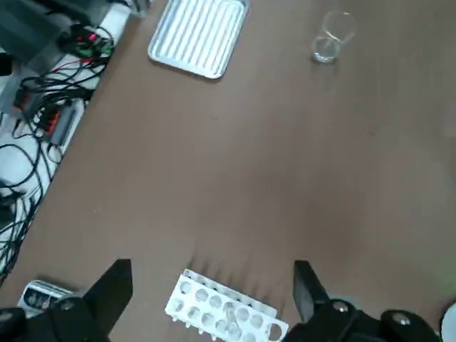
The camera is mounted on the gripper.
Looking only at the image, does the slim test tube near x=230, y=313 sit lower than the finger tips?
Yes.
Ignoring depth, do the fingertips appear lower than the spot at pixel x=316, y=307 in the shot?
No.
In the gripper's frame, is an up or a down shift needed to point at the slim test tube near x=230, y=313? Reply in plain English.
Move the gripper down.
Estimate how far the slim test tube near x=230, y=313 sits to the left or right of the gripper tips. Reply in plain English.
My estimate is 0.5 centimetres to the right.
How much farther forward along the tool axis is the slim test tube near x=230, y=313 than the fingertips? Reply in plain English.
The slim test tube near x=230, y=313: 32.1 centimetres.
